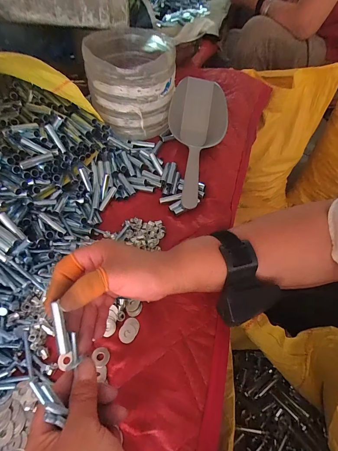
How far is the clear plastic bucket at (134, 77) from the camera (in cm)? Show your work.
Endpoints: (130, 27), (130, 139)
Real size: about 21.1 cm
Size in pixels = 139 - 27 = 112 px
Focal length: about 260 px
Depth = focal length * real size / size in pixels = 260 * 21.1 / 112 = 49.0 cm
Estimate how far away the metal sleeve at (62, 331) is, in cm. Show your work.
Endpoints: (55, 301), (65, 354)
Real size: about 4.9 cm
Size in pixels = sqrt((65 - 55)^2 + (354 - 301)^2) = 54 px
Depth = focal length * real size / size in pixels = 260 * 4.9 / 54 = 23.6 cm
